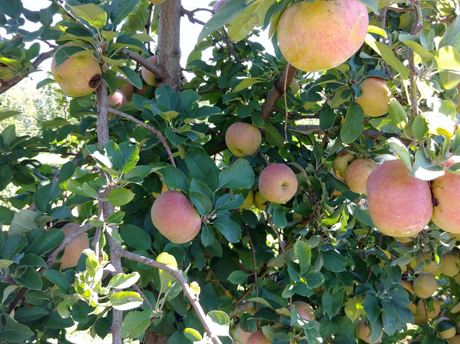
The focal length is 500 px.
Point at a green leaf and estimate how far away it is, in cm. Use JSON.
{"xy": [352, 124], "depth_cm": 88.0}
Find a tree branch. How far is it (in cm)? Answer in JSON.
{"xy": [148, 127], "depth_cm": 84.4}
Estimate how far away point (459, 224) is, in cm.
61.9
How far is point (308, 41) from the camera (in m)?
0.608
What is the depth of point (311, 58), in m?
0.618
